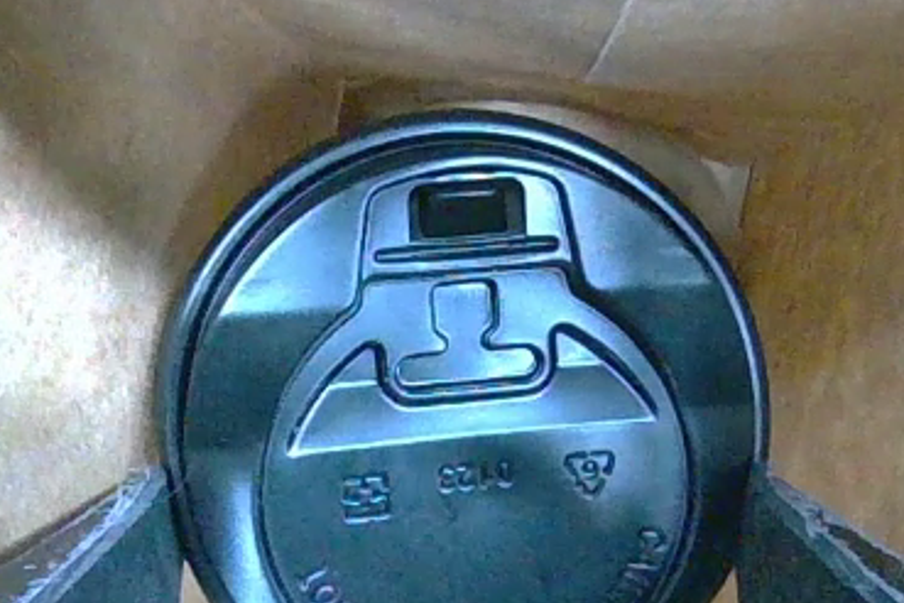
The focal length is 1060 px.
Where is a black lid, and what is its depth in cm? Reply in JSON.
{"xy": [466, 378], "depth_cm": 12.9}
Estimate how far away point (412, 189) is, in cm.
12.6
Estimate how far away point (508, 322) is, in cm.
12.8
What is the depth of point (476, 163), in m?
0.13
